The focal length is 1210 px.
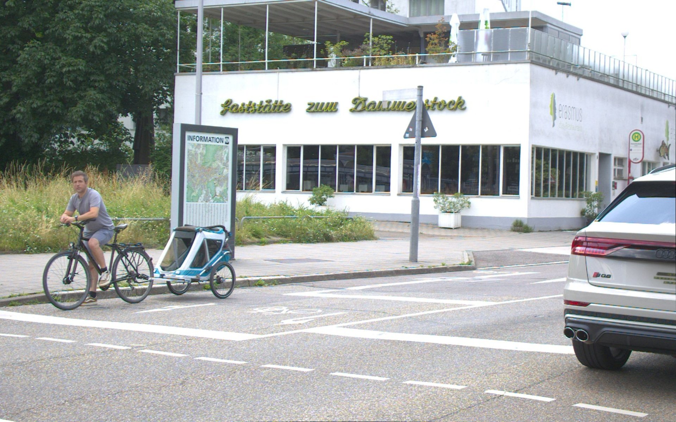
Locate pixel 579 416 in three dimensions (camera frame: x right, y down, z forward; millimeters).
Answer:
(1628, 1396, 8063)

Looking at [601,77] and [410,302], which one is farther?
[601,77]

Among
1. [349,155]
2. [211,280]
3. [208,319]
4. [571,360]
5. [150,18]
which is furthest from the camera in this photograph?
[150,18]

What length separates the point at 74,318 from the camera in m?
13.8

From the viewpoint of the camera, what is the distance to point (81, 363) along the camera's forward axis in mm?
10061

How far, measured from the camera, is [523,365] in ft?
32.9

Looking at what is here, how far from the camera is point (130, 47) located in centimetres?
4226

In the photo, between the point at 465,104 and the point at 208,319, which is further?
the point at 465,104

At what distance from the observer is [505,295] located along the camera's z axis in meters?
16.8

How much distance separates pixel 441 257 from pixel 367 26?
2205cm

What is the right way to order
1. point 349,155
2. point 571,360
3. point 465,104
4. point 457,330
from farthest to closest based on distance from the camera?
point 349,155 > point 465,104 > point 457,330 > point 571,360

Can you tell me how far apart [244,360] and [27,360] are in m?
1.83

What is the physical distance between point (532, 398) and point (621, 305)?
0.93 meters

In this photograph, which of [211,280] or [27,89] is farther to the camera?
[27,89]

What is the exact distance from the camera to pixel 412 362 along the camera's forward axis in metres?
10.2

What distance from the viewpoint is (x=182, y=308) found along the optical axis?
14936 millimetres

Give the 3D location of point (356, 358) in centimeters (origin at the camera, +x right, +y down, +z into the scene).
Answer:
(18, 132, 1057)

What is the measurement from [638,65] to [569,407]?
122 ft

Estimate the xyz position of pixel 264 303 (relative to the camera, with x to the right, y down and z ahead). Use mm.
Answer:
(-916, 1241, 15596)

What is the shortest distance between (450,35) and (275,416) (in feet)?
97.4

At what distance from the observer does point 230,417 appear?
25.6 feet

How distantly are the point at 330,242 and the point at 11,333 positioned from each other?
15.3 meters

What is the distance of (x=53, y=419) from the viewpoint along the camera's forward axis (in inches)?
305
